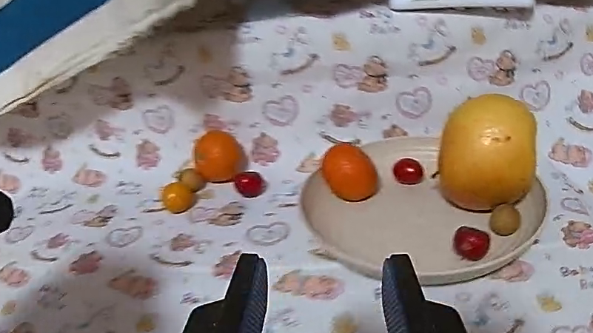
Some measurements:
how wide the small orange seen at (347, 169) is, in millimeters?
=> about 40 millimeters
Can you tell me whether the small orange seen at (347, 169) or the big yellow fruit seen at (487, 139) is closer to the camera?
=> the big yellow fruit
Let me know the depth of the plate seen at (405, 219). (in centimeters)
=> about 35.3 centimeters
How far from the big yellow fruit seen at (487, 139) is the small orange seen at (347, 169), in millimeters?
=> about 115 millimeters
